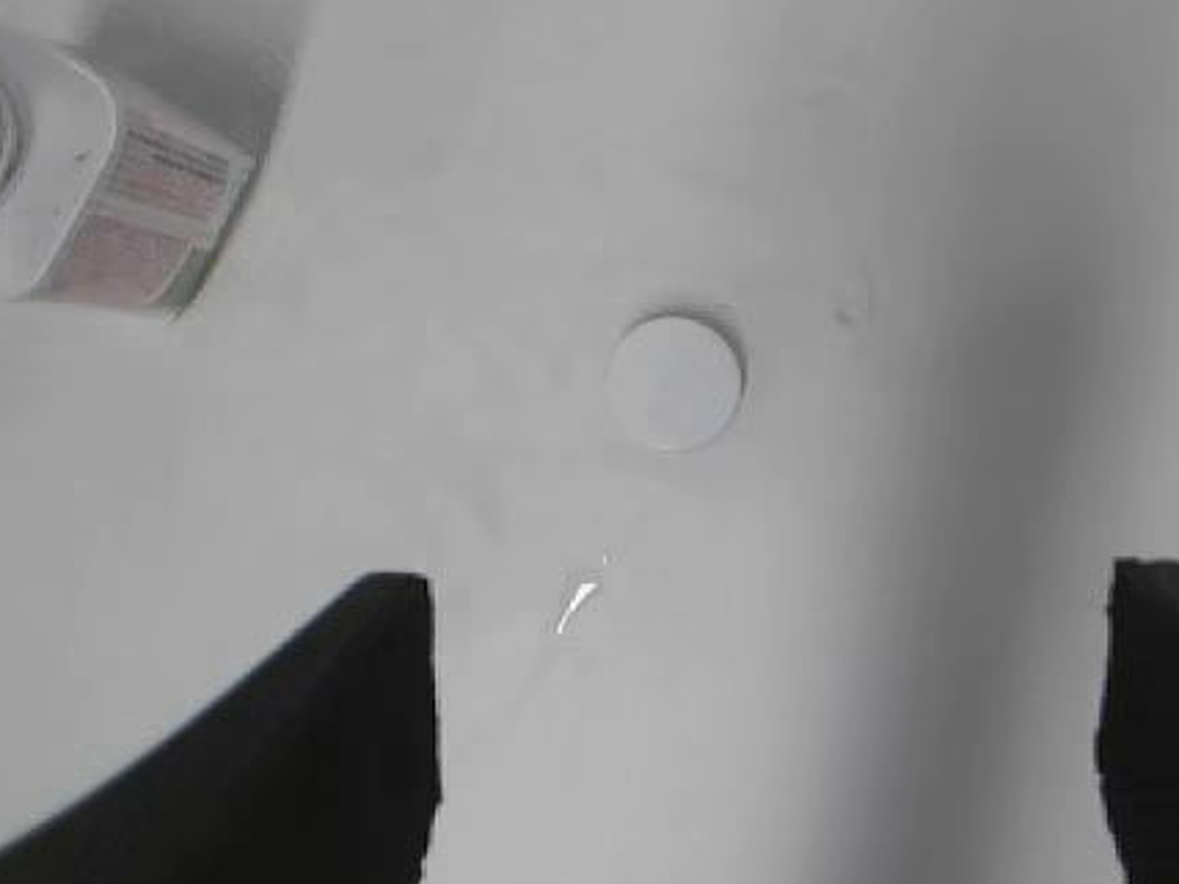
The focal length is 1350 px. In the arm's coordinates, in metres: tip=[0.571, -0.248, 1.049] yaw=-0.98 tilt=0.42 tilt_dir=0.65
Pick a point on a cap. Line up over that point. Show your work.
Cap: pixel (681, 381)
Spot straight below the gripper: (782, 469)
Gap right in the picture ≈ -0.030 m
Gap up in the picture ≈ 0.026 m
Picture right, in the arm's axes = (cos(yaw), sin(yaw)) = (cos(-0.98), sin(-0.98)) = (0.557, -0.830)
Picture up, in the arm's axes = (-sin(yaw), cos(yaw)) = (0.830, 0.557)
Move = gap right × picture right + gap up × picture up = -0.030 × (0.557, -0.830) + 0.026 × (0.830, 0.557) = (0.005, 0.039) m
New position = tip + move = (0.571, -0.248) + (0.005, 0.039) = (0.576, -0.209) m
Distance to move = √(0.005² + 0.039²) = 0.039 m
Lined up already (within 0.02 m)? 0.039 ≥ 0.02, so no
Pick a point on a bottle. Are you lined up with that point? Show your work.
Bottle: pixel (64, 172)
Spot straight below the gripper: (782, 469)
Gap right in the picture ≈ -0.154 m
Gap up in the picture ≈ 0.072 m
Picture right, in the arm's axes = (cos(yaw), sin(yaw)) = (cos(-0.98), sin(-0.98)) = (0.557, -0.830)
Picture up, in the arm's axes = (-sin(yaw), cos(yaw)) = (0.830, 0.557)
Move = gap right × picture right + gap up × picture up = -0.154 × (0.557, -0.830) + 0.072 × (0.830, 0.557) = (-0.026, 0.168) m
New position = tip + move = (0.571, -0.248) + (-0.026, 0.168) = (0.545, -0.080) m
Distance to move = √((-0.026)² + 0.168²) = 0.170 m
Lined up (within 0.02 m)? 0.170 ≥ 0.02, so no
